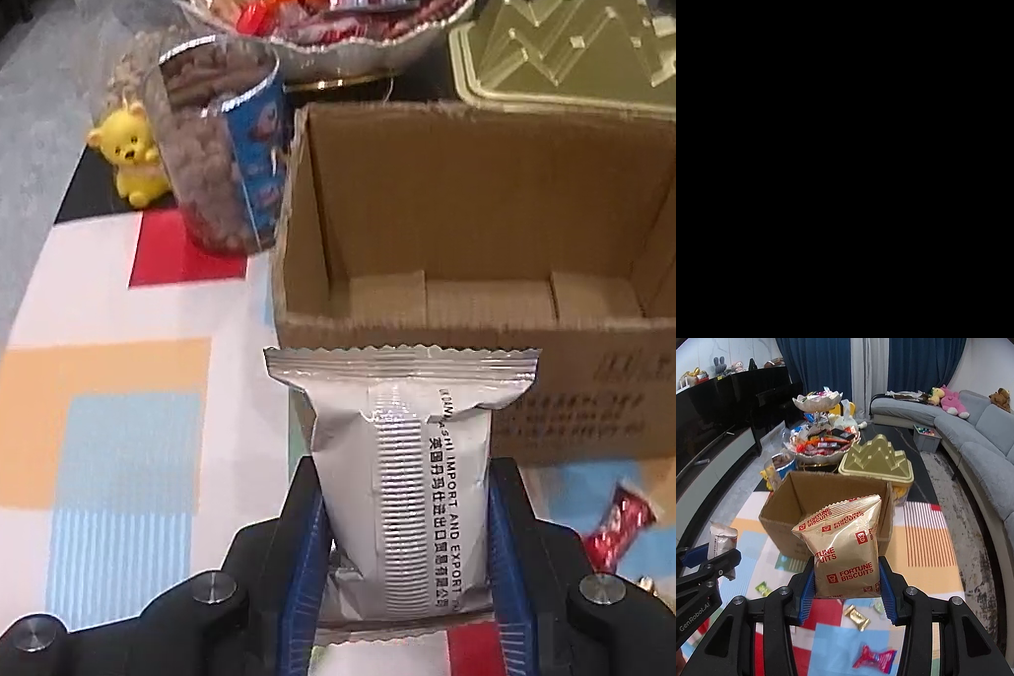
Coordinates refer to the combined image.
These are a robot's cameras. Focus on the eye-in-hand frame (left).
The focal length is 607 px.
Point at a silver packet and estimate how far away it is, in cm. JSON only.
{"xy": [404, 441], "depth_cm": 9.9}
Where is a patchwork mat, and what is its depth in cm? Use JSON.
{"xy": [98, 422], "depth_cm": 37.0}
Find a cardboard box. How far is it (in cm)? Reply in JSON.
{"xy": [527, 234], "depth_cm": 39.3}
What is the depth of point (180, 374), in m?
0.39
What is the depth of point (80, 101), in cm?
127.9
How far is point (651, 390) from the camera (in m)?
0.28
